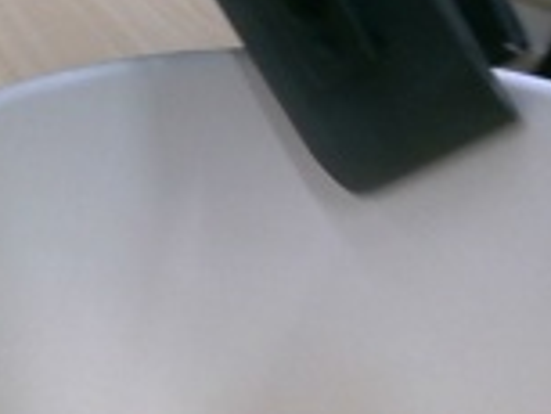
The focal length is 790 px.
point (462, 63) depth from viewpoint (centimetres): 7.8
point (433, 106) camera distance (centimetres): 8.0
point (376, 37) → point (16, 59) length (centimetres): 23.1
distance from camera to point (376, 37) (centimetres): 7.9
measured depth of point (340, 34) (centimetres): 7.9
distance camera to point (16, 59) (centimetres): 28.1
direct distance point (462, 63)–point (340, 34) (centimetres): 1.2
